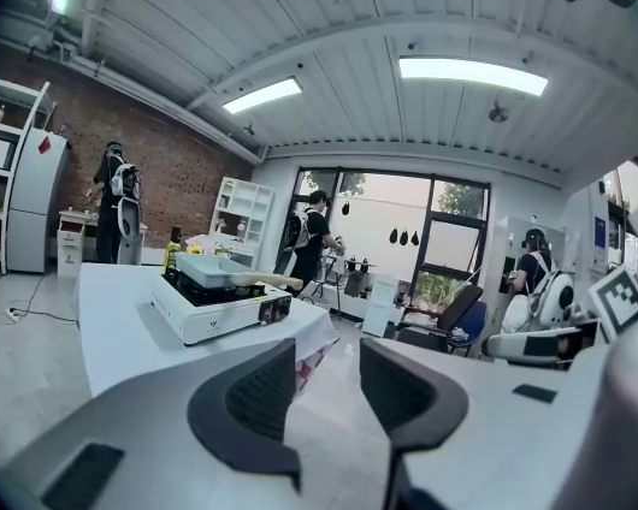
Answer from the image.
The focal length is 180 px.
Q1. What's the additional depth of pixel <183, 194> compared with the pan located at <213, 267>? (in centimetres) Number only.
A1. 224

Q2. Looking at this photo, what's the depth of pixel <308, 110>? (in centimetres) Number only.
A2. 227

Q3. depth of pixel <201, 200>
(in centimetres) Number only.
A3. 314

Q4. How far away from the viewer does pixel <329, 208> sit? (in centimetres) Number only.
A4. 332

Q5. If you measured straight from pixel <183, 194> to the pan located at <213, 267> with a ruler, what would you get? (in centimetres) Number only.
A5. 326

Q6. is the camera less than 630 centimeters away from pixel <260, 142>
A6. Yes.

Q7. Which is closer to where the photo was taken from, pixel <332, 320> or pixel <301, 173>?
A7. pixel <332, 320>

